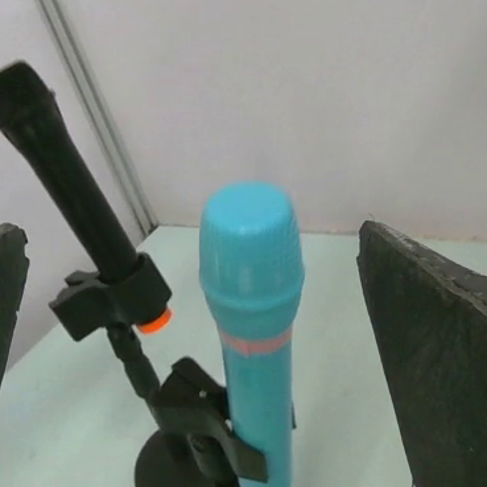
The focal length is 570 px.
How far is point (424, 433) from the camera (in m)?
0.108
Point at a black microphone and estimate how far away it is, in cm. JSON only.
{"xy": [19, 100], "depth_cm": 39.6}
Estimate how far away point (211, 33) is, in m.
0.819
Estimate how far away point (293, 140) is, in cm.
83.8
